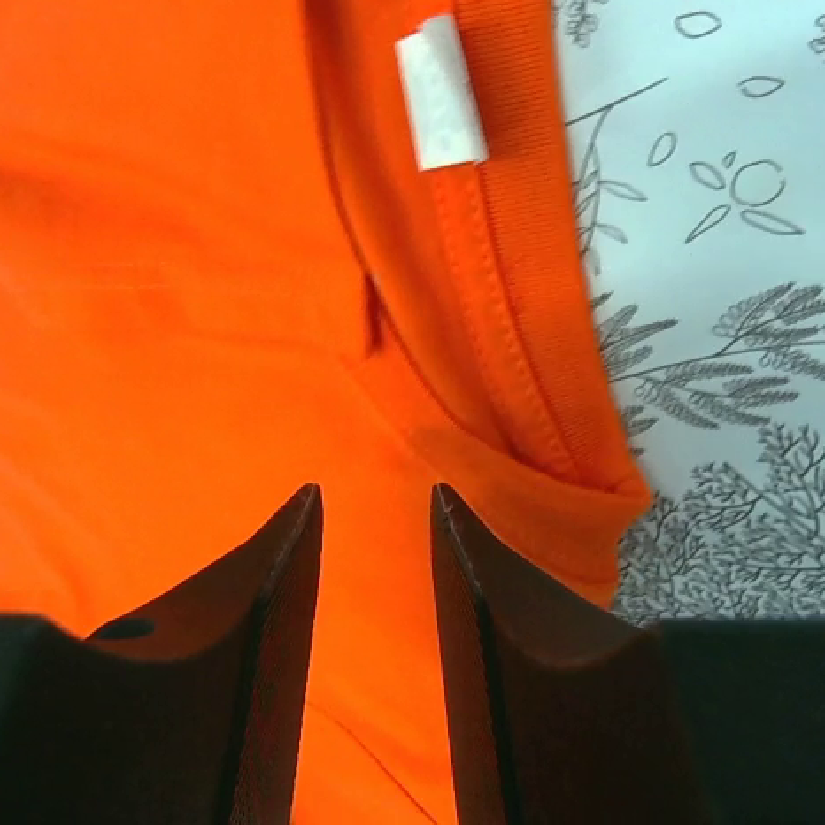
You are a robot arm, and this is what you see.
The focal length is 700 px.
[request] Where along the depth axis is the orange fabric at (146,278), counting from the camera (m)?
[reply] 0.196 m
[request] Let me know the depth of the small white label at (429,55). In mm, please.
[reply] 133 mm
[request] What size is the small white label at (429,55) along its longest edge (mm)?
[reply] 27 mm
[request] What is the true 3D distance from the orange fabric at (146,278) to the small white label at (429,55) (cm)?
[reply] 10.3 cm
